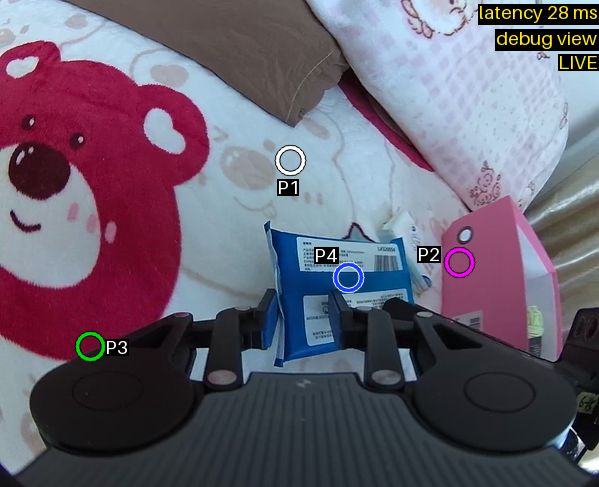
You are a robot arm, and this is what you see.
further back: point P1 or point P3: point P1
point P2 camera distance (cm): 30.3
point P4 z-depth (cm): 16.8
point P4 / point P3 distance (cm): 15.9
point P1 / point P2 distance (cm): 23.5
